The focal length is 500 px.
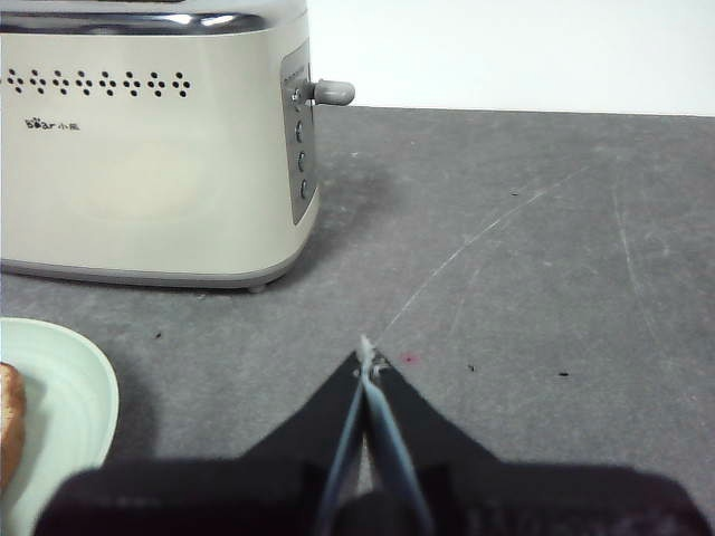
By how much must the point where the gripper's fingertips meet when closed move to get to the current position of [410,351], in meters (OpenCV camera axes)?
(0.027, 0.026, 0.174)

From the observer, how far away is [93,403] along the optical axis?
26.0 centimetres

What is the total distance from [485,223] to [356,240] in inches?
4.53

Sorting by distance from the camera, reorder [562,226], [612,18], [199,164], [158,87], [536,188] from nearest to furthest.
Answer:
[158,87] → [199,164] → [562,226] → [536,188] → [612,18]

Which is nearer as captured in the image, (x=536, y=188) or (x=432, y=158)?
(x=536, y=188)

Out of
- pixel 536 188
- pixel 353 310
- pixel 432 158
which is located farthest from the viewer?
pixel 432 158

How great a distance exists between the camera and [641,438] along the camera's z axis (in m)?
0.255

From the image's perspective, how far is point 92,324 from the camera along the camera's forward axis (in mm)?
326

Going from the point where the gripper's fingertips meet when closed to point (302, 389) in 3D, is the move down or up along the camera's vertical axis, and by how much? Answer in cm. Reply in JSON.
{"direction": "down", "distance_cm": 4.3}

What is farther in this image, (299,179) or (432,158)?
(432,158)

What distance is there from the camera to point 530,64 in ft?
2.194

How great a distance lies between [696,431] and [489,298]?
0.457 feet

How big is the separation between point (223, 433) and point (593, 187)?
0.418 m

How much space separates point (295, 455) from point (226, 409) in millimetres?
206

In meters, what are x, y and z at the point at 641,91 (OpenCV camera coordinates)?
(0.364, -0.233, 0.670)

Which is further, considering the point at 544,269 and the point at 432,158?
the point at 432,158

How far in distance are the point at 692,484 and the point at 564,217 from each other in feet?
0.855

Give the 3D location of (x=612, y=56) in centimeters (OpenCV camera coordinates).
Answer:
(31.7, -27.1, 65.2)

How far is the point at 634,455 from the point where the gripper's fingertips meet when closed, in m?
0.185

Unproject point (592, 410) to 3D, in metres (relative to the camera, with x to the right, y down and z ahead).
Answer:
(0.121, 0.077, 0.270)

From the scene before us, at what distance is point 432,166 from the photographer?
545 mm

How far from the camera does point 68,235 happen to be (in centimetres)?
32.6

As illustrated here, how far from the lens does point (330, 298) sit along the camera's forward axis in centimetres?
35.2

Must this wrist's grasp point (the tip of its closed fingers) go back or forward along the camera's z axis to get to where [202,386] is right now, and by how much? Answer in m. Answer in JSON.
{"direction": "forward", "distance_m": 0.149}

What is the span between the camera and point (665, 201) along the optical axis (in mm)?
474

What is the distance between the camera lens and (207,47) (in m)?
0.258

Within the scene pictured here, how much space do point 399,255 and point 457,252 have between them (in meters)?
0.047
